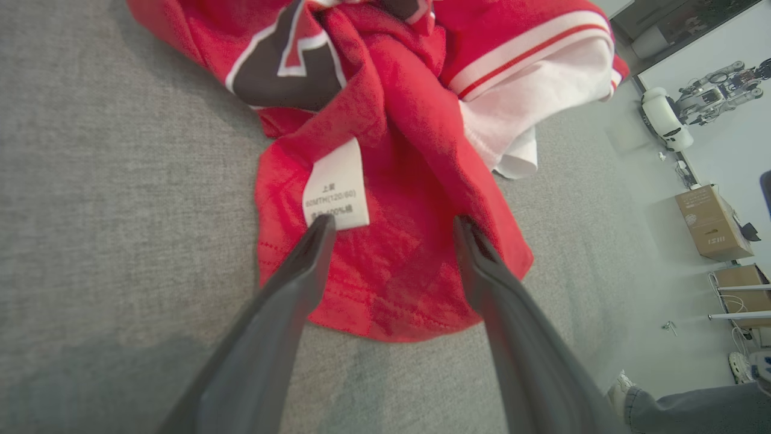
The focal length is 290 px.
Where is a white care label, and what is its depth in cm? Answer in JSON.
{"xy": [337, 184], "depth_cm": 10.4}
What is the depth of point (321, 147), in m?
0.109
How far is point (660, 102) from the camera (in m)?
2.679
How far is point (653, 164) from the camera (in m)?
2.365
